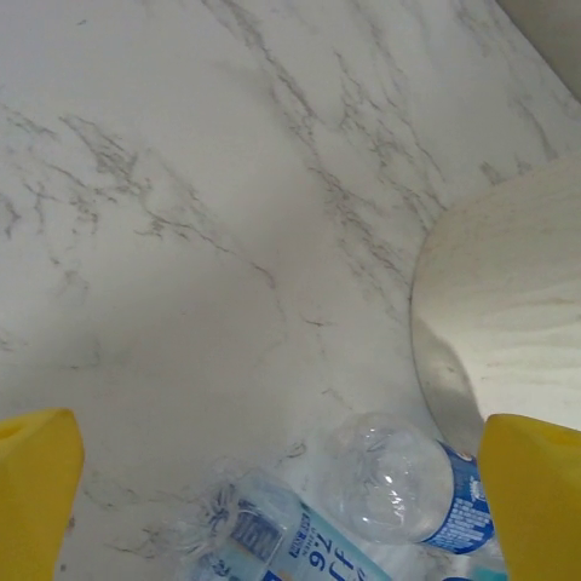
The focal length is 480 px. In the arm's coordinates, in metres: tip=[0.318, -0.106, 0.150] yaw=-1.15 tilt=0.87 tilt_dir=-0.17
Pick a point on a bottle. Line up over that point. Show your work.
Bottle: pixel (400, 487)
Where the gripper would land: (108, 397)
Offset right in the picture ≈ 0.123 m
Offset up in the picture ≈ -0.041 m
Picture right, in the arm's axes = (cos(yaw), sin(yaw)) = (cos(-1.15), sin(-1.15)) = (0.408, -0.913)
Picture up, in the arm's axes = (-sin(yaw), cos(yaw)) = (0.913, 0.408)
Move = offset right · picture right + offset up · picture up = 0.123 · (0.408, -0.913) + (-0.041) · (0.913, 0.408) = (0.013, -0.129) m
Goal = tip + move = (0.318, -0.106) + (0.013, -0.129) = (0.331, -0.235) m
Distance to move = √(0.013² + (-0.129)²) = 0.130 m
Lined up before the move (within 0.02 m)? 0.130 ≥ 0.02, so no
